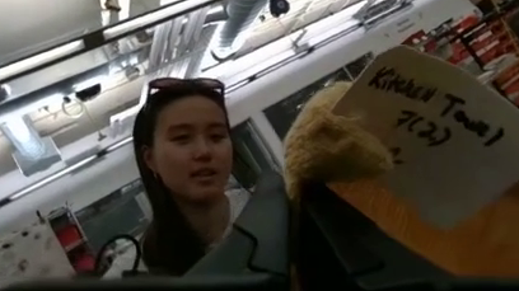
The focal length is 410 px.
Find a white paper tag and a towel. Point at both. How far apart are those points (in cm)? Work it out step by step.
White paper tag: pixel (444, 146), depth ≈ 10.6 cm
Towel: pixel (326, 151), depth ≈ 9.6 cm
Gap across the image ≈ 3.2 cm
Depth gap = 10.6 − 9.6 = 1.0 cm
Straight-line distance = √(gap across the image² + depth gap²) = √(3.2² + 1.0²) = 3.4 cm
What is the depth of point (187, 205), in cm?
62.9
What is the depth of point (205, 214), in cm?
63.2
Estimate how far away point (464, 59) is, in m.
3.741
